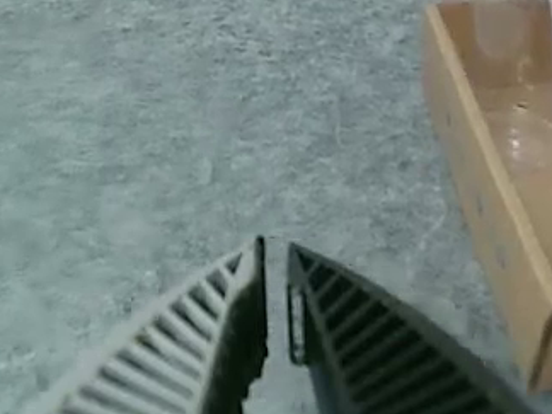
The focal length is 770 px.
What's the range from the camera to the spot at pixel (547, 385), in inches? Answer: 11.3 in
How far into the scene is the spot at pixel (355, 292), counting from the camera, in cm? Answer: 11.6 cm
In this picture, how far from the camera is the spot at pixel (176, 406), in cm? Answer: 9.5 cm
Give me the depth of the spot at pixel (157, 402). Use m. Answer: 0.095 m
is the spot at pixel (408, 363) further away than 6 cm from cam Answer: yes
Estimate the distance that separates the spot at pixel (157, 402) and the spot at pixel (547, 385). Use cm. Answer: 22.7 cm
